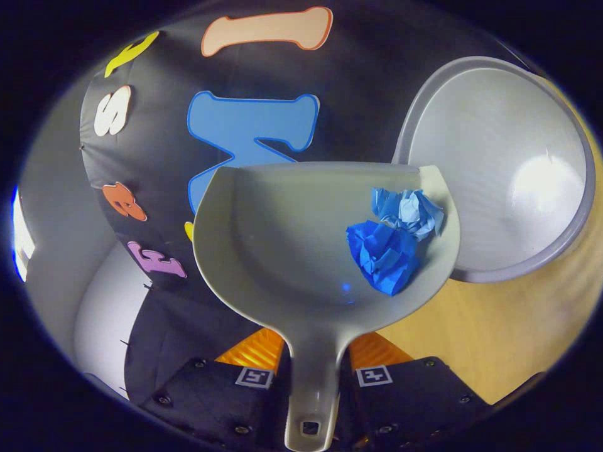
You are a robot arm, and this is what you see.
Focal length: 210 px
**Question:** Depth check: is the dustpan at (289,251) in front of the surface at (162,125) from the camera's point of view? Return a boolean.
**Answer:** True

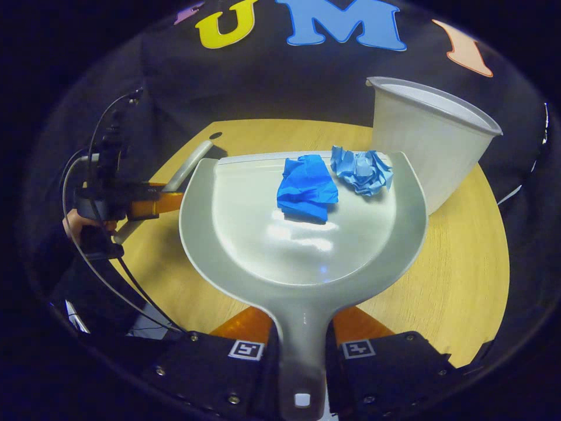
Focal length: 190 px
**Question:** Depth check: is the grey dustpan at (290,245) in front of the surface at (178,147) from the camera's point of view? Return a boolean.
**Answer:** True

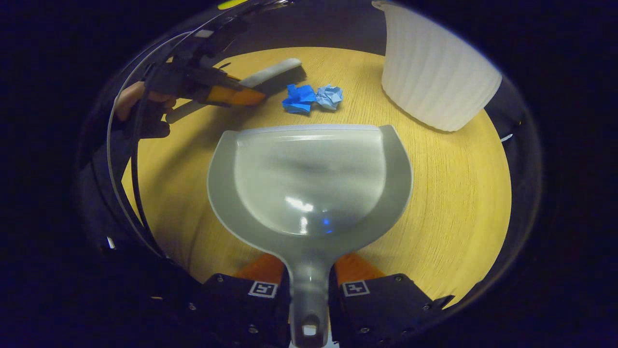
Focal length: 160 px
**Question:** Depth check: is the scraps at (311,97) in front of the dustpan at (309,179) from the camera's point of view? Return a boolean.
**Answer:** False

